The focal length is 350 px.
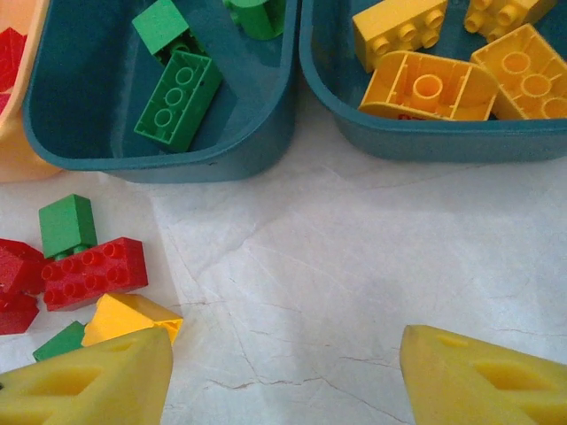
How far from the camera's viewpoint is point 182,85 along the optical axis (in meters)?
0.231

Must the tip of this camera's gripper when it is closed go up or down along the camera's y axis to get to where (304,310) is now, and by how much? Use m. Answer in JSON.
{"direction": "down", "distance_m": 0.021}

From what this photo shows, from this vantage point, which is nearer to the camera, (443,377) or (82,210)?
(443,377)

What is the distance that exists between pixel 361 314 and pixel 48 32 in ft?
0.838

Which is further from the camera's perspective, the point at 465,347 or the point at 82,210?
the point at 82,210

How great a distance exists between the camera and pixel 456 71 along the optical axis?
0.167 meters

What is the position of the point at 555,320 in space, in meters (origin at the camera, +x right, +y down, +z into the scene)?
(0.135, 0.052, 0.169)

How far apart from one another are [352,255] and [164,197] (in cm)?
13.4

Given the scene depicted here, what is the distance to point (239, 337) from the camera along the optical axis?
0.206 m

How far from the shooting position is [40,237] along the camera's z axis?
263 millimetres

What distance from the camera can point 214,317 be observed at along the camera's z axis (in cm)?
21.3

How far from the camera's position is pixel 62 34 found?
0.224 m

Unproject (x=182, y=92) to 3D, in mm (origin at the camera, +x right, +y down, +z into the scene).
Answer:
(-63, -79, 227)

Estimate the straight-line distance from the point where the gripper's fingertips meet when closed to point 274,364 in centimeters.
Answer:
11.7

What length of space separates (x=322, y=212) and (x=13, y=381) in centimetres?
16.8

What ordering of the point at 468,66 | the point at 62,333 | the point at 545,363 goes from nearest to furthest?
the point at 545,363 → the point at 468,66 → the point at 62,333

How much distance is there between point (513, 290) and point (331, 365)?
102mm

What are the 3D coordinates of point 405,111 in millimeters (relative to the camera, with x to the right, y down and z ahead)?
(60, -49, 166)

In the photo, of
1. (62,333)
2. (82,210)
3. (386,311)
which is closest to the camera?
(386,311)

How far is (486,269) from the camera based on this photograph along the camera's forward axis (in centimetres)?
18.1

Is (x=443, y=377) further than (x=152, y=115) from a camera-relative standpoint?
No

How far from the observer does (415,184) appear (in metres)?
0.201

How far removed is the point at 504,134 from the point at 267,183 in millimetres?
133

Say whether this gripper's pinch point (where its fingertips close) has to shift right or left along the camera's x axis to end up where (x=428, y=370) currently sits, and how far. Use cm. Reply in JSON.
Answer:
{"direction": "right", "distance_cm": 3.2}

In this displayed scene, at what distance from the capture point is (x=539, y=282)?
0.174 metres

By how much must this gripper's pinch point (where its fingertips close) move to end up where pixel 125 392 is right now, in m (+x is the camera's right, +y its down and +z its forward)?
(-0.032, 0.000, -0.025)

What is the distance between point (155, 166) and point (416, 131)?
12.1 cm
